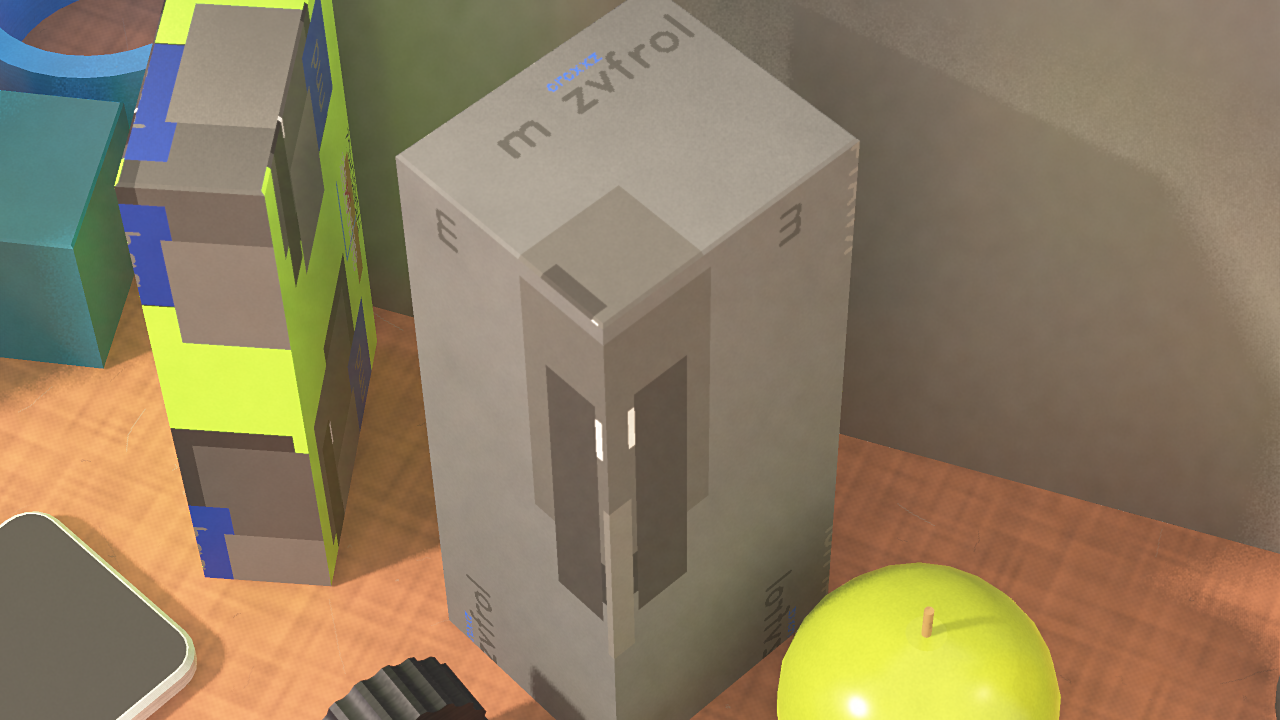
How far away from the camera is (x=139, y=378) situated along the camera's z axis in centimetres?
85.6

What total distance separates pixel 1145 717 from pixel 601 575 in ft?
0.560

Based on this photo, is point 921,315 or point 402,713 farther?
point 921,315

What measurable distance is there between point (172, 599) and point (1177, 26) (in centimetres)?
31.9

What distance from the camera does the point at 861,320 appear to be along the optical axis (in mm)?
798

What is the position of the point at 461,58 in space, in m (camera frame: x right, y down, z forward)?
(-0.047, -0.079, 0.771)

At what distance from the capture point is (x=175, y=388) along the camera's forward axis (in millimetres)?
744

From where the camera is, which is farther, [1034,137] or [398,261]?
[398,261]

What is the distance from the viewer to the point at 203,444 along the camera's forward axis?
2.499ft

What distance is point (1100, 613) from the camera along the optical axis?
2.632 ft

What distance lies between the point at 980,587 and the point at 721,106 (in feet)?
0.502

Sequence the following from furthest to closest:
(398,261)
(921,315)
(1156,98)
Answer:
(398,261) > (921,315) > (1156,98)

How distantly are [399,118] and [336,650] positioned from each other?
14.5 cm

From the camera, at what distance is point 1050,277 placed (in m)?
0.758

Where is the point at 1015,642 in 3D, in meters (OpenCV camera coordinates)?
(0.093, 0.070, 0.726)

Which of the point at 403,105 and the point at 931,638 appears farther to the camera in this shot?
the point at 403,105

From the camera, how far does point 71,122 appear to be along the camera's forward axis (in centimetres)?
84.3

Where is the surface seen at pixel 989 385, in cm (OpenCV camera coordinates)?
(9.5, 0.7, 80.0)

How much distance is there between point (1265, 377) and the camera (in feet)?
2.490

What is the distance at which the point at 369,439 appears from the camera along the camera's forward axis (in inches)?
33.13

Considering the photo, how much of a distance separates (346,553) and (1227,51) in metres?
0.287

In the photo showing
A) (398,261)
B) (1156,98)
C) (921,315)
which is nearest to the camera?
(1156,98)

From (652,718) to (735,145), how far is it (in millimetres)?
180
